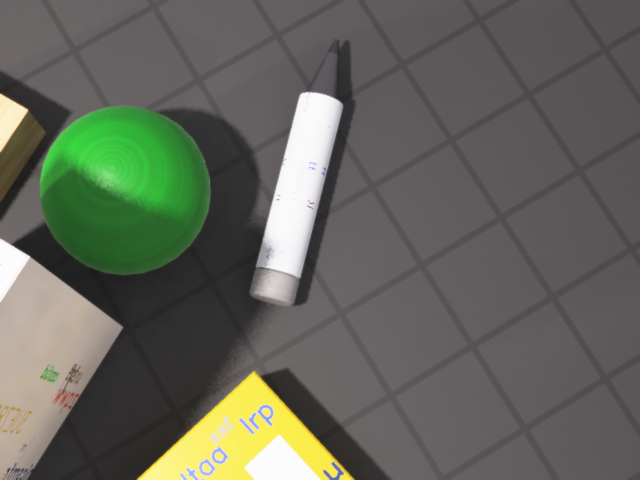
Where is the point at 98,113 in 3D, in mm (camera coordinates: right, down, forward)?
(-85, -49, 457)

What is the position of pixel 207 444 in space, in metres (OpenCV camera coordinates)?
(-0.043, 0.079, 0.458)

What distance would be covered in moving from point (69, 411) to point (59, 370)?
0.183 ft

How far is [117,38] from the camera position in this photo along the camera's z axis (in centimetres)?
51.9

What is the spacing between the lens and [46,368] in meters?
0.417

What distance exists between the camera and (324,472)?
17.94 inches

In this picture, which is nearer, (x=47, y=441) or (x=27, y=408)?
(x=27, y=408)

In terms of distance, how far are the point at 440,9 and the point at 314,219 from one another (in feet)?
0.365

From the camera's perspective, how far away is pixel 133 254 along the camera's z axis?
0.450 metres

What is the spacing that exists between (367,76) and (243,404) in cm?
15.4

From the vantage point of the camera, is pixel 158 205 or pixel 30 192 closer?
pixel 158 205

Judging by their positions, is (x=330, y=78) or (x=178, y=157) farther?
(x=330, y=78)

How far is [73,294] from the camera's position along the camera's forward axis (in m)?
0.397

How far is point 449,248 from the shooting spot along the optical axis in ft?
1.642

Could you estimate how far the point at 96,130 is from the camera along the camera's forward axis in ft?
1.466

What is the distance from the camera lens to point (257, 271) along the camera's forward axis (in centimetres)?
48.4

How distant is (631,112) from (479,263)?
94 millimetres
